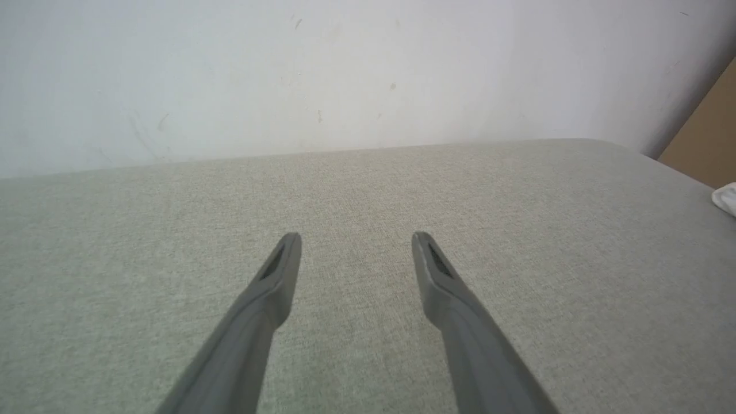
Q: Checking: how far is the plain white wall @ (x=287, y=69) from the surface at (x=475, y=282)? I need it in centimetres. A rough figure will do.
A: 39 cm
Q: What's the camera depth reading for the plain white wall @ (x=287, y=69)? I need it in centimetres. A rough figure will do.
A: 42 cm
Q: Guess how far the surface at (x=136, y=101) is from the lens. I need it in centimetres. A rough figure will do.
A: 38 cm
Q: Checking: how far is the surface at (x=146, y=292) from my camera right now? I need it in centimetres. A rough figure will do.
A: 17 cm
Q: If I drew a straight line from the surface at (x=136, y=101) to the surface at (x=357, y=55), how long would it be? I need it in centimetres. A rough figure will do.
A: 32 cm
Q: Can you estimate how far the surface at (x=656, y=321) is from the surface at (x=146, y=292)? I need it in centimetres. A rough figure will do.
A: 32 cm
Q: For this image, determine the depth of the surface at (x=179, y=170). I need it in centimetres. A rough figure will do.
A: 30 cm
